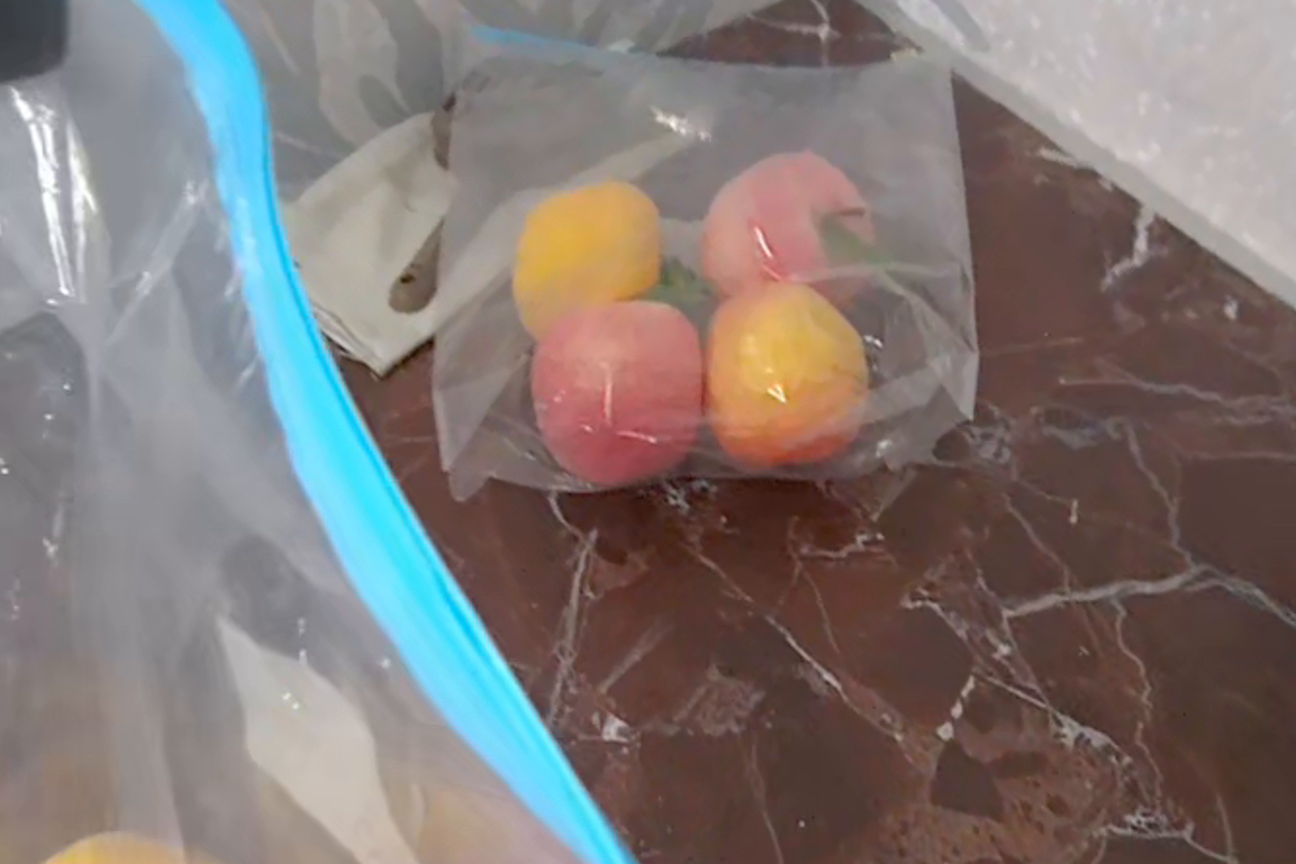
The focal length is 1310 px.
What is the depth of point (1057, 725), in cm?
47.1
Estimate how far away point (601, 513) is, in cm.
55.4
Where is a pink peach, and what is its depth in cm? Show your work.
Pixel: (789, 195)
Edge pixels: (704, 231), (867, 208)
Span in pixels = √((867 - 704)² + (231 - 208)²) = 165 px
Actual span ≈ 7.3 cm
Distance from the camera = focal length × actual span / span in pixels = 1310 × 7.3 / 165 = 58.0 cm
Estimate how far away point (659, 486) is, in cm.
56.0
